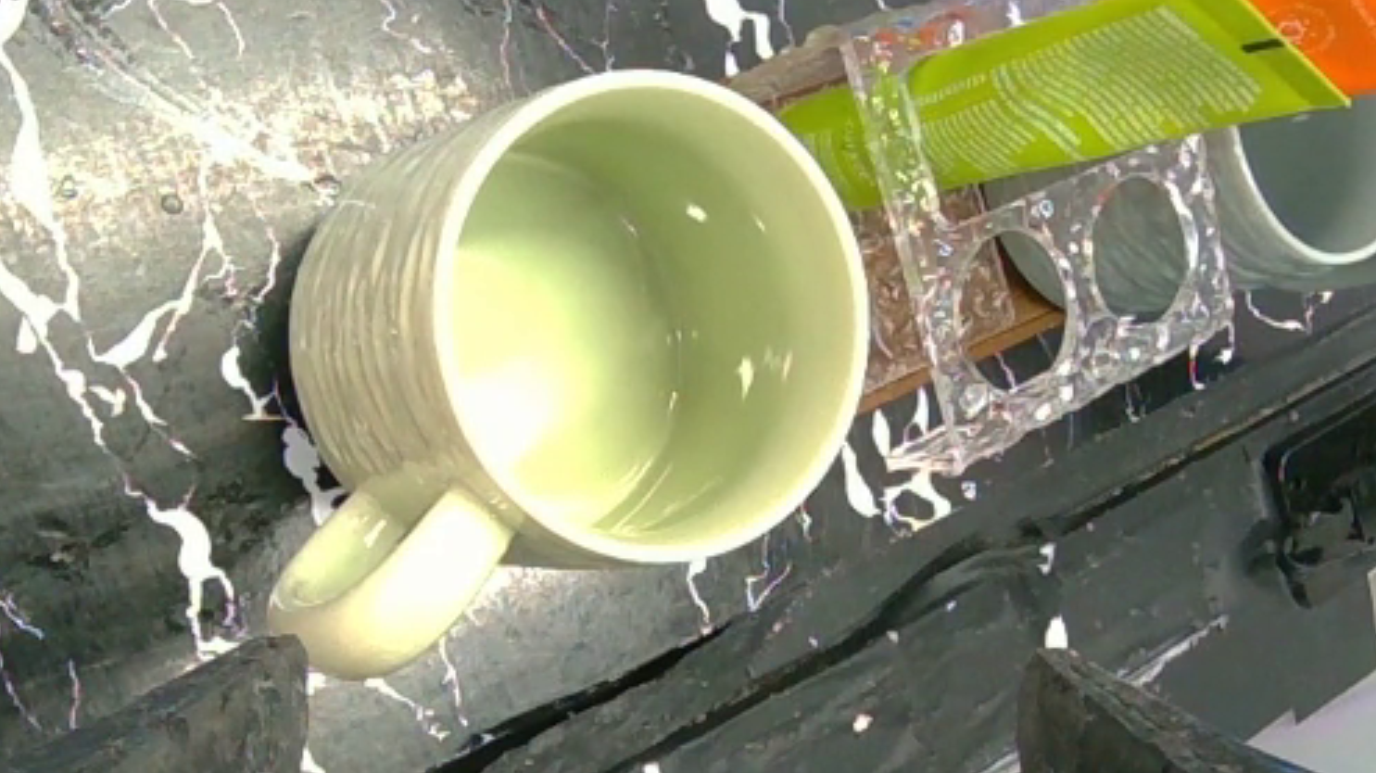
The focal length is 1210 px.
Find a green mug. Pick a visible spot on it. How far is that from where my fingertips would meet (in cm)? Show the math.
Where the fingertips would meet: pixel (656, 666), depth ≈ 14.9 cm
Green mug: pixel (579, 315), depth ≈ 29.7 cm
Ahead = object depth - fingertip depth = 29.7 - 14.9 = 14.8 cm
Right of the fingertips ≈ -2.1 cm
Down from the fingertips ≈ -6.9 cm
Total distance = sqrt(ahead^2 + right^2 + down^2) = sqrt(14.8^2 + (-2.1)^2 + (-6.9)^2) = 16.5 cm
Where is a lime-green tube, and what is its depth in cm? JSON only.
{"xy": [1160, 65], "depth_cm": 21.4}
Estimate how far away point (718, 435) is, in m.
0.277
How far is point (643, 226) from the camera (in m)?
0.286
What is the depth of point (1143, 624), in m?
0.461
